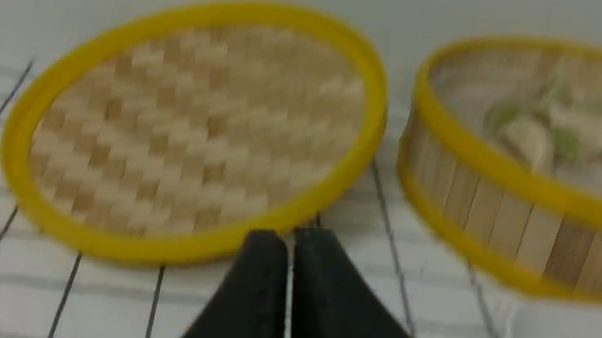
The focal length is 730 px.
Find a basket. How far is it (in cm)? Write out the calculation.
Location: (192, 132)
Edges: (11, 190), (383, 74)
Span in pixels = √((383 - 11)² + (190 - 74)²) = 390 px
True span ≈ 25.3 cm
Depth = focal length × true span / span in pixels = 730 × 25.3 / 390 = 47.4 cm
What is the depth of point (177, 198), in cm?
45.9
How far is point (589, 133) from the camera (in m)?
0.55
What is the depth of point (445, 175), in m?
0.47
